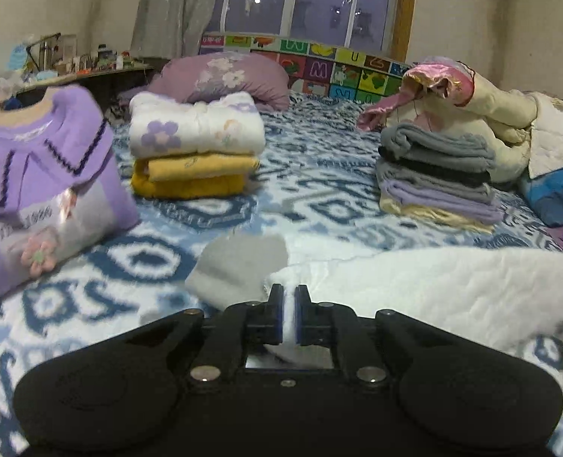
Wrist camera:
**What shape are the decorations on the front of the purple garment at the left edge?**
They are shaped like flowers.

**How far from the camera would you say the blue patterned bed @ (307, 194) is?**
It's 48 cm away.

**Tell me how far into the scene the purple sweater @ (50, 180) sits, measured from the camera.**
I'd say 23 cm.

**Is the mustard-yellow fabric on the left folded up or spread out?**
It is folded up.

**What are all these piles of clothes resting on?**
They are resting on a bed with a blue-and-white patterned cover.

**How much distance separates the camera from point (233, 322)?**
Looks like 9 cm.

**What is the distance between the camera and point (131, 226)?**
The camera is 33 cm from point (131, 226).

